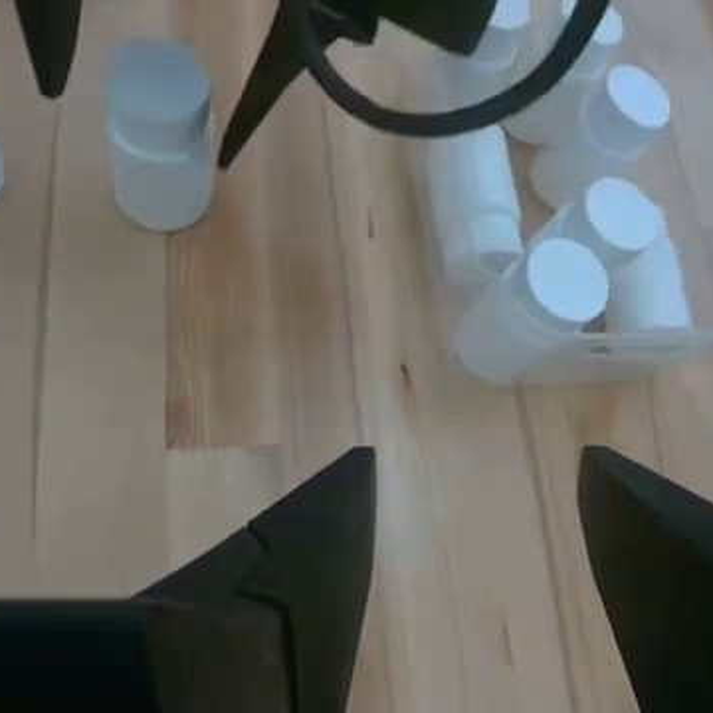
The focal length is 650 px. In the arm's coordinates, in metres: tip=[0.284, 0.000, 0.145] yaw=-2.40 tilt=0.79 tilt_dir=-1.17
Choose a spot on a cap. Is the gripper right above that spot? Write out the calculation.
Cap: pixel (159, 80)
Spot straight below the gripper: (312, 552)
Gap right in the picture ≈ -0.077 m
Gap up in the picture ≈ 0.150 m
Picture right, in the arm's axes = (cos(yaw), sin(yaw)) = (cos(-2.40), sin(-2.40)) = (-0.737, -0.675)
Picture up, in the arm's axes = (-sin(yaw), cos(yaw)) = (0.675, -0.737)
Move = gap right × picture right + gap up × picture up = -0.077 × (-0.737, -0.675) + 0.150 × (0.675, -0.737) = (0.158, -0.059) m
New position = tip + move = (0.284, 0.000) + (0.158, -0.059) = (0.442, -0.059) m
Length of the move = √(0.158² + (-0.059)²) = 0.169 m
Lined up (within 0.02 m)? 0.169 ≥ 0.02, so no
